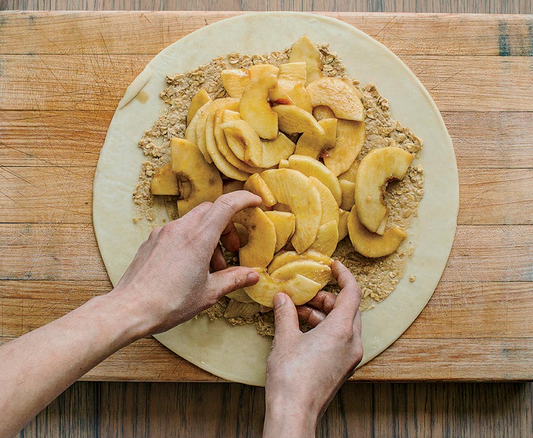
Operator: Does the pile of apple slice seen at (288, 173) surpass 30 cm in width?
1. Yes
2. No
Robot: 2.
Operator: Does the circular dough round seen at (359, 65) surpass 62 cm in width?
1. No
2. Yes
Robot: 1.
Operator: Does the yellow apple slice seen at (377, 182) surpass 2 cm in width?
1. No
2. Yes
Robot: 2.
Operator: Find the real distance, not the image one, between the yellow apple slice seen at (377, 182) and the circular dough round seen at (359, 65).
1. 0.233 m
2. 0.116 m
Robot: 2.
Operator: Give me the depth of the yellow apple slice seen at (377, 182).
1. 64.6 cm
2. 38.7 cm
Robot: 1.
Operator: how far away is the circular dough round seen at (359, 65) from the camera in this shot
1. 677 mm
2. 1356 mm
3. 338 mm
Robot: 1.
